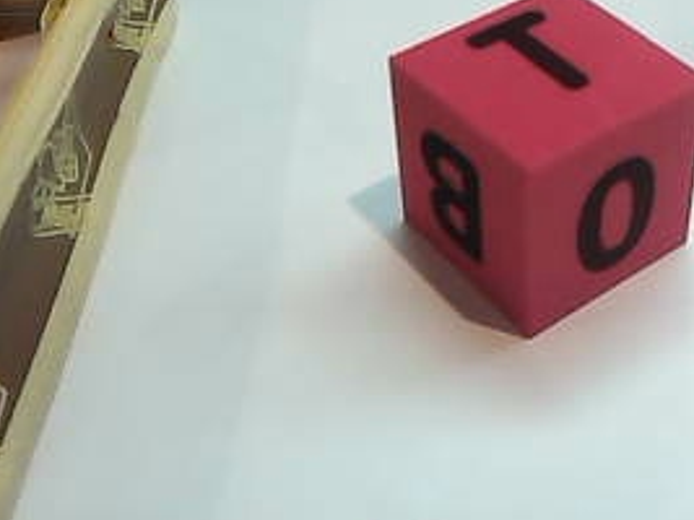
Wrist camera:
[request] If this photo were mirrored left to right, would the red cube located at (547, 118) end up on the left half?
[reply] yes
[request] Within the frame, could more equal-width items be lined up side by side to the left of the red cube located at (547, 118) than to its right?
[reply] yes
